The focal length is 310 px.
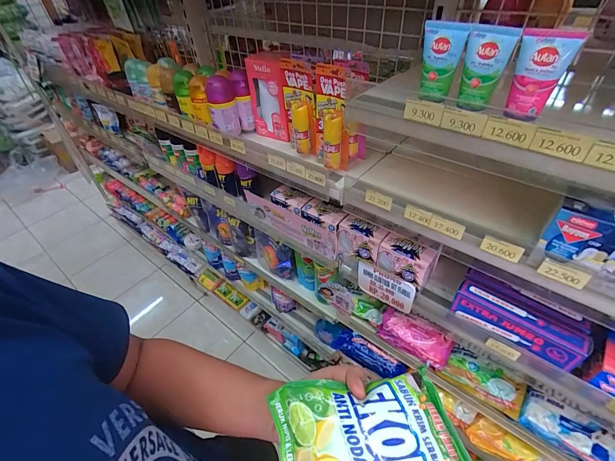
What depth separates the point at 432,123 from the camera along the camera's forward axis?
0.411 metres

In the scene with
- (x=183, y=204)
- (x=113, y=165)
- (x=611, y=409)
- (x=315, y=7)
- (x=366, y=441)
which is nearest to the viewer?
(x=366, y=441)

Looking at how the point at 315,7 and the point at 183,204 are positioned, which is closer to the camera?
the point at 315,7

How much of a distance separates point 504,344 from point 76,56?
6.446 ft

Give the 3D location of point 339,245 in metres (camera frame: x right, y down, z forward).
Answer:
(0.074, 0.035, 0.720)

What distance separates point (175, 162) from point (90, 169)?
1414mm

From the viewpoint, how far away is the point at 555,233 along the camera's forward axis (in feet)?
1.311

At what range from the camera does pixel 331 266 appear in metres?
0.782

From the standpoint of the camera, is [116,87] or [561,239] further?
[116,87]

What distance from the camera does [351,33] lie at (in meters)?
0.827

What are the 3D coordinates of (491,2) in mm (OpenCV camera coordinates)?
(424, -527, 710)

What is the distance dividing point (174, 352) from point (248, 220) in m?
0.602

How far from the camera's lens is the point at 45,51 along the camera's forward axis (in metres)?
1.471

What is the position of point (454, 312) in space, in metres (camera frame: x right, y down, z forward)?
(0.287, 0.160, 0.599)

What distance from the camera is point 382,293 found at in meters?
0.690

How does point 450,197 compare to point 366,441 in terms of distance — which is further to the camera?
point 450,197

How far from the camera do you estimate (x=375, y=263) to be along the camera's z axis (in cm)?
66.7

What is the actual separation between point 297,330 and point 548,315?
880 mm

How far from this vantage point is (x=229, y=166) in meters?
0.927

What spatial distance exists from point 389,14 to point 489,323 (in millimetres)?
715

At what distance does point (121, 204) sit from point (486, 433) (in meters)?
2.295

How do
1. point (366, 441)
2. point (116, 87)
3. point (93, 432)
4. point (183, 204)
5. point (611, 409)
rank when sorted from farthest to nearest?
point (183, 204)
point (116, 87)
point (611, 409)
point (366, 441)
point (93, 432)

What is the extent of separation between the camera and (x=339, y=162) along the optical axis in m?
0.644
